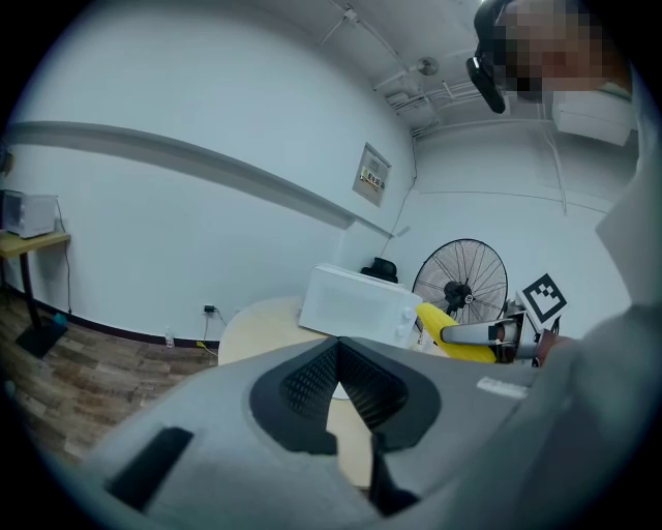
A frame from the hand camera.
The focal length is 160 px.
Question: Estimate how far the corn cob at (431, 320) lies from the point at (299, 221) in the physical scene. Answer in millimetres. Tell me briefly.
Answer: 1278 mm or so.

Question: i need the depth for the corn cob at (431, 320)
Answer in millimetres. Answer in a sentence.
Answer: Its depth is about 227 mm.

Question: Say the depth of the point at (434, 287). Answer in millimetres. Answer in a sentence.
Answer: It's 1086 mm away.

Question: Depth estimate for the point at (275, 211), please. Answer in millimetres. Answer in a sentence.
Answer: Its depth is about 1193 mm.

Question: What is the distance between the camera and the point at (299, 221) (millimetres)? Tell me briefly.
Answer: Approximately 1326 mm.

